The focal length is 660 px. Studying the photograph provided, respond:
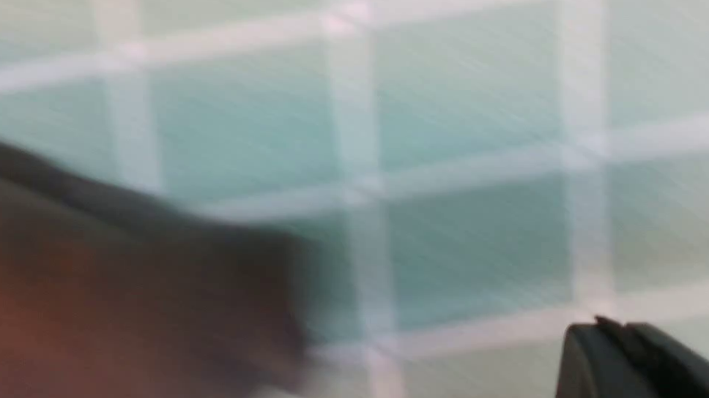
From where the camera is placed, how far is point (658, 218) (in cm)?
13.6

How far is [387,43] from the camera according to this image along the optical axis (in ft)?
0.437

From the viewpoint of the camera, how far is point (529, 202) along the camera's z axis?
0.137 meters

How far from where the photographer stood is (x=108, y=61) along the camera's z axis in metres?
0.137

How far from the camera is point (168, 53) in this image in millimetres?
136

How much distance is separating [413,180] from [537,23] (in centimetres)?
4.0

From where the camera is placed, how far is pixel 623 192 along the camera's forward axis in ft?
0.444

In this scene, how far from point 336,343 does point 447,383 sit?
0.086ft

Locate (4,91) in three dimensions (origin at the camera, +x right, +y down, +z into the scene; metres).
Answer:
(-0.072, -0.022, 0.140)

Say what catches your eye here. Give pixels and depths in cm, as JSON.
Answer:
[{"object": "blurred shirt", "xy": [69, 306], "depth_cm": 14.2}]

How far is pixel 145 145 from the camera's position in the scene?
140mm

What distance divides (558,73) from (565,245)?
3.6 cm

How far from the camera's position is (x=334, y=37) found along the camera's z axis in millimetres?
134

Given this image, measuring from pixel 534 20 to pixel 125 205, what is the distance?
0.093 m

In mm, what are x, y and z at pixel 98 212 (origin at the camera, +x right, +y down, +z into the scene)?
(-55, 3, 144)
